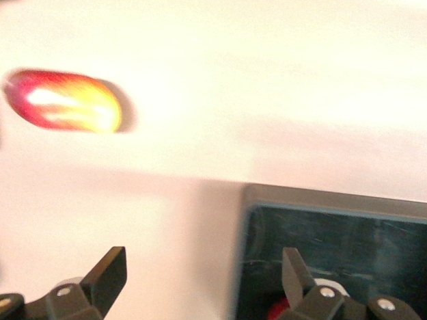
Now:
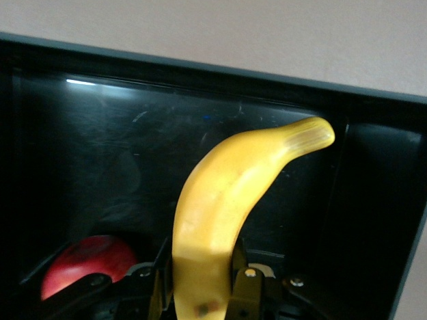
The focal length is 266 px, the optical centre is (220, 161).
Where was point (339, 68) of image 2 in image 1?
out of view
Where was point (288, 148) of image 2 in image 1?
out of view
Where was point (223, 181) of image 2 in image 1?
out of view
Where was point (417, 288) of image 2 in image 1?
out of view
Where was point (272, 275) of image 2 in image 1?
on the gripper
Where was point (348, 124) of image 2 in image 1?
out of view
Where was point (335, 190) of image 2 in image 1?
out of view
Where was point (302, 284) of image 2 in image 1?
on the gripper
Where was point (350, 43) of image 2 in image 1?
out of view
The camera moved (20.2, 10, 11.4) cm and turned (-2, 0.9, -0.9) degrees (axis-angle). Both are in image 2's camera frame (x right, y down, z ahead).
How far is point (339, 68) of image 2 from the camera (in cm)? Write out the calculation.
In image 1: out of view, so can't triangulate
Depth ≈ 23.3 cm
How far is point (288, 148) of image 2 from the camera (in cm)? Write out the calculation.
In image 1: out of view, so can't triangulate
Depth ≈ 13.7 cm
